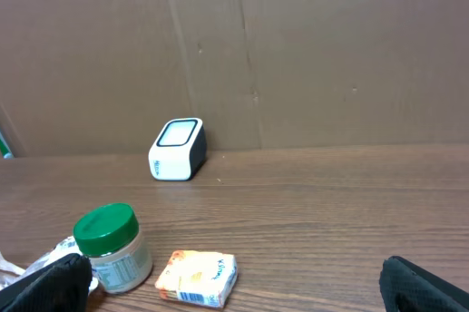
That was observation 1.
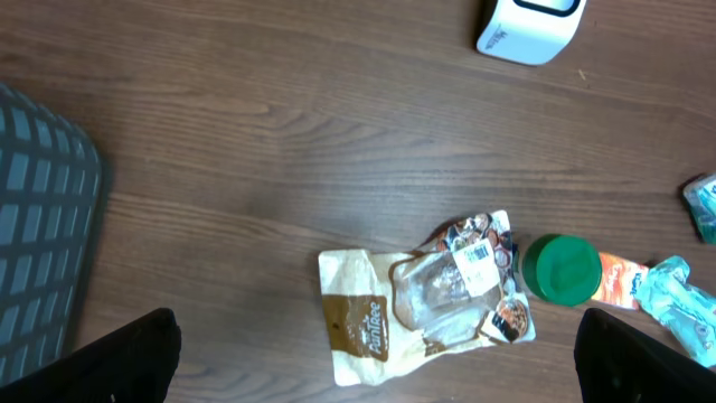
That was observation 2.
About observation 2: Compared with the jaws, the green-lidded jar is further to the right in the image.
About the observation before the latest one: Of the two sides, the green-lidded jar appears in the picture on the left.
